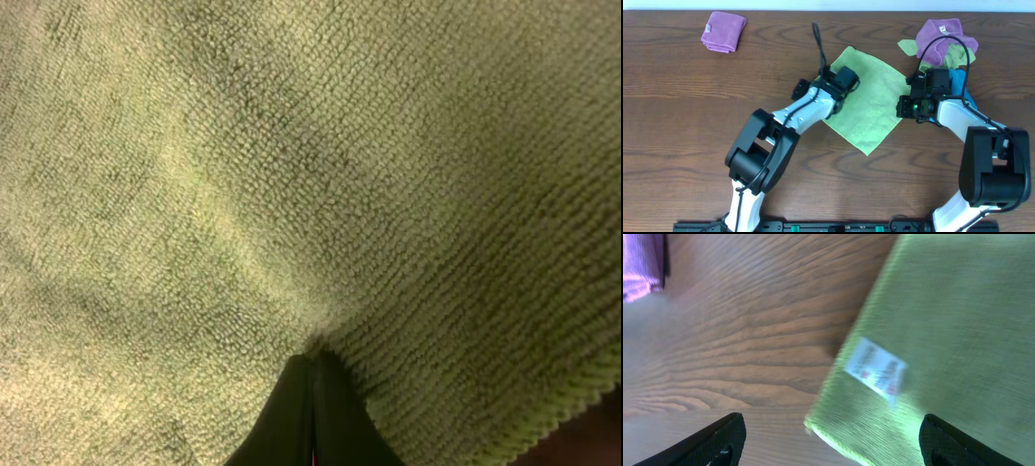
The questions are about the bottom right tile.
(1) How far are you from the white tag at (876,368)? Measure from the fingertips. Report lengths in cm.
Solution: approx. 4.1 cm
